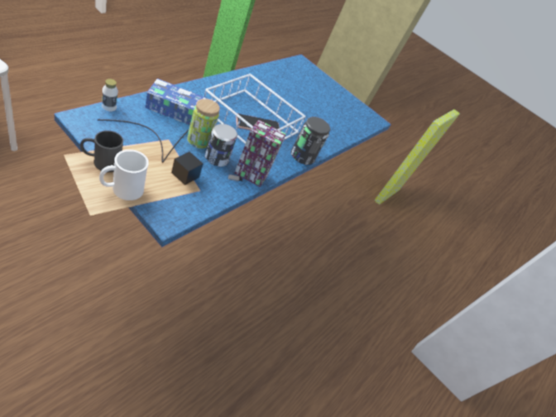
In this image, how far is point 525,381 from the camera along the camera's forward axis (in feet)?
7.165

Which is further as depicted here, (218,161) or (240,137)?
(240,137)

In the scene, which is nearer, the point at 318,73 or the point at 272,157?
the point at 272,157

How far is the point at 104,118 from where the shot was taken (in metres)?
1.253

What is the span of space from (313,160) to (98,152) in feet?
2.240

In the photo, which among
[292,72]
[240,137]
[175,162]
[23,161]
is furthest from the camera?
[23,161]

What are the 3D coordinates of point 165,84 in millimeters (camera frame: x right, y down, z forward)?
(-364, -402, 1361)

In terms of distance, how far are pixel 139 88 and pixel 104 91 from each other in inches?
60.98

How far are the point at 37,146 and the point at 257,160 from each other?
1.459 metres

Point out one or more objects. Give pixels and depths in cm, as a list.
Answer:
- bottle (109,95): 124.2 cm
- mug (126,179): 102.9 cm
- box (259,153): 120.8 cm

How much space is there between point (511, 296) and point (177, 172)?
1299mm

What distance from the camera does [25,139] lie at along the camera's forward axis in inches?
82.50

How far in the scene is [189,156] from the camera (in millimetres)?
1181

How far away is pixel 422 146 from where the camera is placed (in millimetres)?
2382

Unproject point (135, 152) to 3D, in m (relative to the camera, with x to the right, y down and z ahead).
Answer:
(-0.364, -0.143, 1.065)

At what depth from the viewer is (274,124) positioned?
1512 millimetres

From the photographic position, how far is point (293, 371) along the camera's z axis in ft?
5.853

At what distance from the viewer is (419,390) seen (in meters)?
1.936
